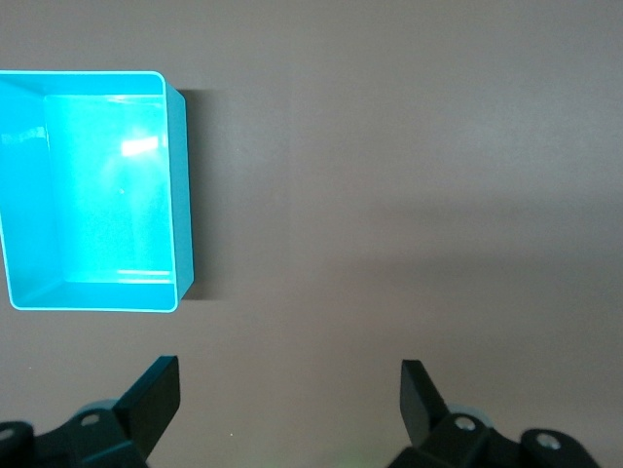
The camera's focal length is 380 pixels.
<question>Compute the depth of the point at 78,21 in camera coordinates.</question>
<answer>Approximately 555 mm.</answer>
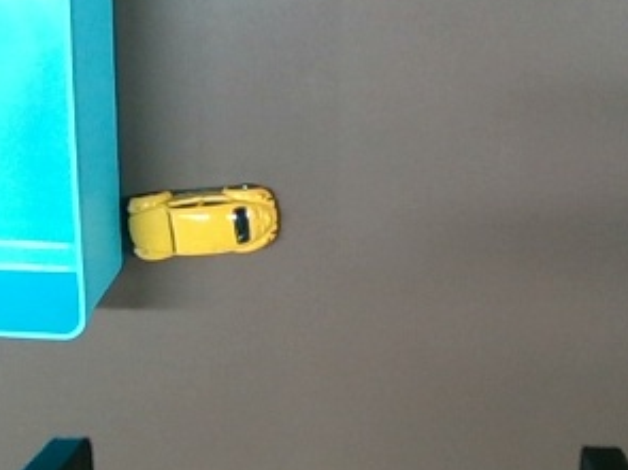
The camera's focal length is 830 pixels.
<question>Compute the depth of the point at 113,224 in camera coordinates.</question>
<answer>Approximately 599 mm.</answer>
